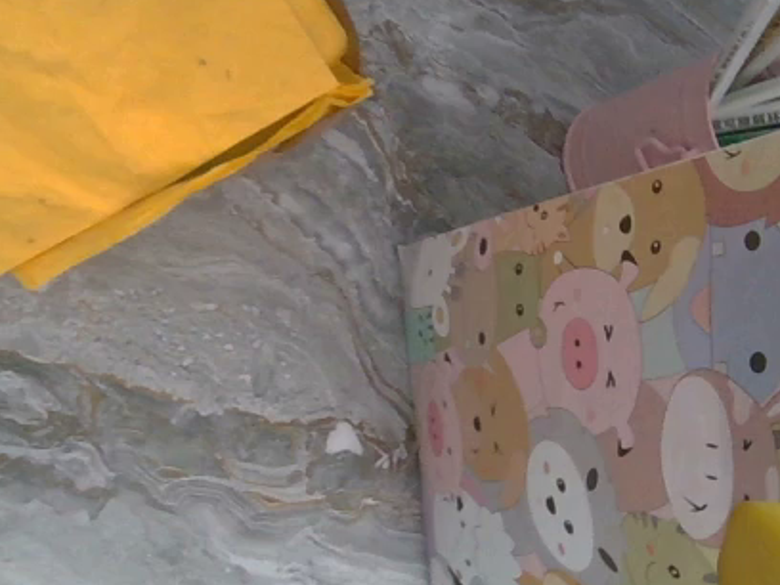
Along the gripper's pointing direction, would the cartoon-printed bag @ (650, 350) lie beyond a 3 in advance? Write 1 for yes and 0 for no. 1
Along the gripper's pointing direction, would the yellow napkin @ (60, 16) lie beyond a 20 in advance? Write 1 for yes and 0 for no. 0
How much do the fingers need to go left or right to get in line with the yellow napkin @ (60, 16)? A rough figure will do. For the fingers to line up with the yellow napkin @ (60, 16), the hand should shift 5 in to the left.
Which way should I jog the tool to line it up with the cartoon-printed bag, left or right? For alignment with the cartoon-printed bag, the direction of travel is right.
